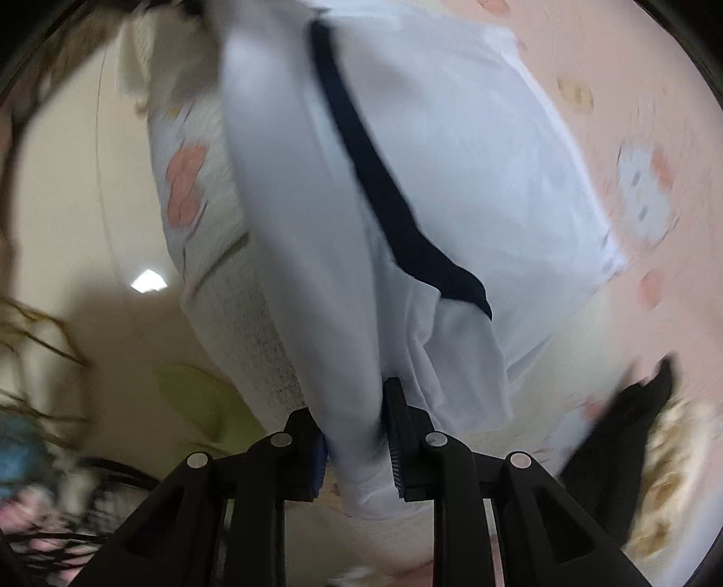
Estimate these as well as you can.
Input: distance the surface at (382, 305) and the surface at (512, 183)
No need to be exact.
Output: 5in.
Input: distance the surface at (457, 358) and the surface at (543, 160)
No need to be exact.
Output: 6in.
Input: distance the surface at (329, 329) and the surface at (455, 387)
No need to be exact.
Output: 3in.
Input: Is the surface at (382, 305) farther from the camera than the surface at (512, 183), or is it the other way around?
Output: The surface at (512, 183).
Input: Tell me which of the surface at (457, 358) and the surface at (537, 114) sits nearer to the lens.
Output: The surface at (457, 358).
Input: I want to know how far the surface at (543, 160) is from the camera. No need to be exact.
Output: 6in.
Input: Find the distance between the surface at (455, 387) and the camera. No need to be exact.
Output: 5in.
